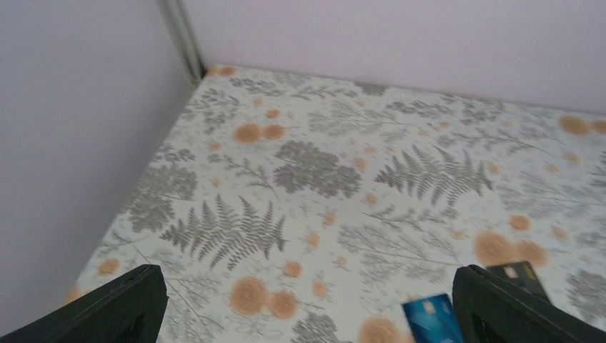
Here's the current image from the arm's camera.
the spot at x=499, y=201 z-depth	39.7 cm
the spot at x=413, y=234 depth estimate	37.6 cm
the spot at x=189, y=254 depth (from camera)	37.2 cm
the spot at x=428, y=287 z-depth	34.1 cm
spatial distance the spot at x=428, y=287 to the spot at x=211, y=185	30.0 cm
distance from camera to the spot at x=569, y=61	42.2 cm
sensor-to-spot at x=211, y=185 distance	42.6 cm
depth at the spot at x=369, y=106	50.0 cm
